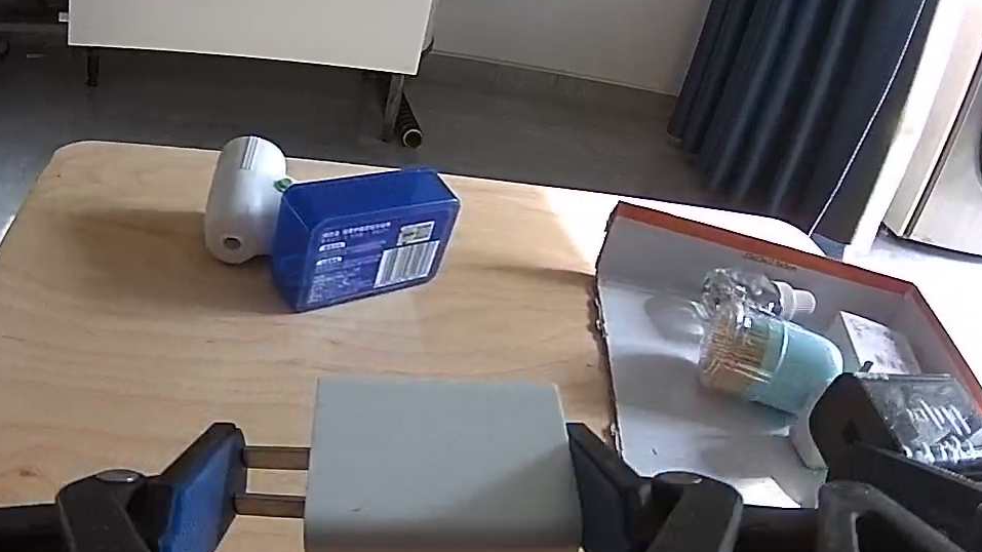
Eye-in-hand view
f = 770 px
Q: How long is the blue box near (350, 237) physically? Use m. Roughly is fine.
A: 0.09
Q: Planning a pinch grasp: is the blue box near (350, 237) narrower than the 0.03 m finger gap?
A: No
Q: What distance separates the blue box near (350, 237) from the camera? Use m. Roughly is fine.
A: 0.37
